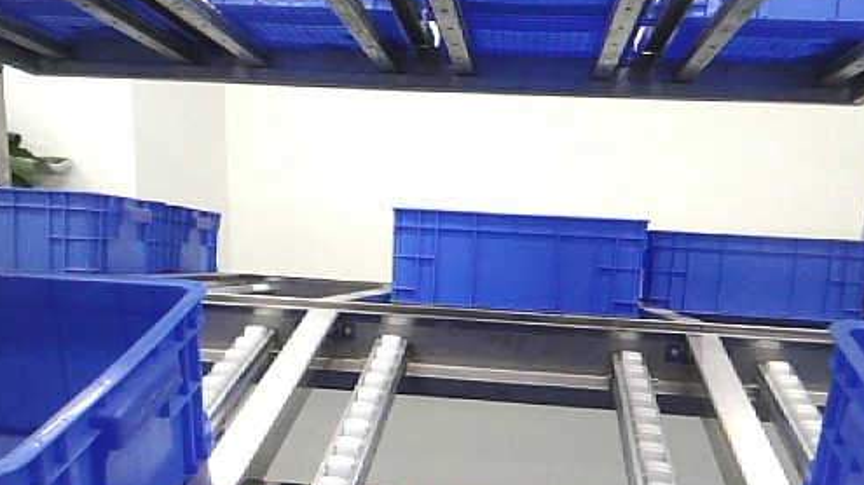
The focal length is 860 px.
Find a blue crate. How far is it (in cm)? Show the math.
Position in the image: (501, 260)
Opposite edges: (395, 256), (640, 268)
Size in pixels = √((640 − 395)² + (268 − 256)²) = 245 px
True size ≈ 42.5 cm
Distance = focal length × true size ÷ size in pixels = 860 × 42.5 ÷ 245 = 149.2 cm
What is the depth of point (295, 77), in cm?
209.0
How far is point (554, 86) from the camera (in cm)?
206.0
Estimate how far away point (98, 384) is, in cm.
57.8
